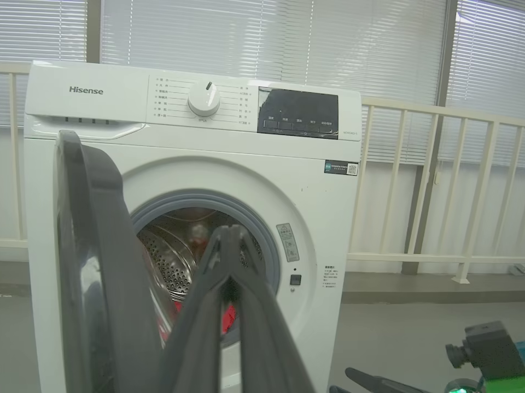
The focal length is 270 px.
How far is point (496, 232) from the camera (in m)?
1.250
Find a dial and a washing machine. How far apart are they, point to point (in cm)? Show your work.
Dial: at (203, 94), depth ≈ 43.4 cm
Washing machine: at (227, 150), depth ≈ 45.0 cm
Difference in the image plane ≈ 9.9 cm
Depth difference = 45.0 - 43.4 = 1.6 cm
Straight-line distance = √(difference in the image plane² + depth difference²) = √(9.9² + 1.6²) = 10.0 cm
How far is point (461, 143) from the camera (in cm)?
117.6
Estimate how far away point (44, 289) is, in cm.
45.0
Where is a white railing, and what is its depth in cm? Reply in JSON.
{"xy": [463, 258], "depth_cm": 126.8}
